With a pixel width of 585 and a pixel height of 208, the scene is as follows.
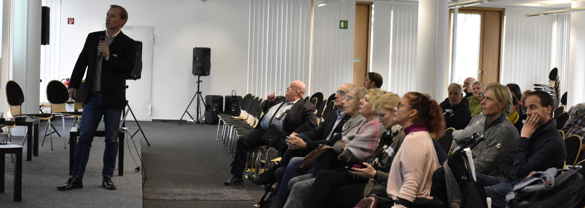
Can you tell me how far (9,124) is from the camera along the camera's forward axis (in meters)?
5.65

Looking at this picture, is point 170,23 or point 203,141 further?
point 170,23

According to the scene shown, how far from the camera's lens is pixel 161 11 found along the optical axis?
1256 centimetres

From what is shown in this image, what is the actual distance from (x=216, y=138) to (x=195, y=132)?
1.06 meters

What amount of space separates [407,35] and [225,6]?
4529 mm

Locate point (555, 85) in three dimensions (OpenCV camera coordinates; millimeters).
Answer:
(6861, -492, 14023)

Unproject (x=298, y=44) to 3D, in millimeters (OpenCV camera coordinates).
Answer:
(152, -1411, 12852)

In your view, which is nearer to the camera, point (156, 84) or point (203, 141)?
point (203, 141)

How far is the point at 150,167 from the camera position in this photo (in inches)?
258

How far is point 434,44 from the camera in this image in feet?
27.3

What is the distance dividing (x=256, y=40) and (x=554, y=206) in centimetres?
1032

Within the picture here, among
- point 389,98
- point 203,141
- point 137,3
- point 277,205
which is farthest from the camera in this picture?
point 137,3

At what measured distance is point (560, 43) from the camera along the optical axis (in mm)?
14133

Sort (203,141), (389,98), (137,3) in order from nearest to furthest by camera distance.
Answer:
(389,98) → (203,141) → (137,3)

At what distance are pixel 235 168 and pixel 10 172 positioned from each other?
2188 mm

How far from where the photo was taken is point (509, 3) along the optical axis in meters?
13.2

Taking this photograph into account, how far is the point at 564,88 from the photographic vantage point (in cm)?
1445

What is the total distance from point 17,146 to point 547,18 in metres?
13.5

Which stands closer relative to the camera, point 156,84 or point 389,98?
point 389,98

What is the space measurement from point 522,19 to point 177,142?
9.63m

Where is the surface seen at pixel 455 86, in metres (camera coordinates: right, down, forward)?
(1.95, -0.21, 6.43)

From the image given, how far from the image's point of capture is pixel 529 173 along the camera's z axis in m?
3.20

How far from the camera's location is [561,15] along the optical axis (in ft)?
46.5
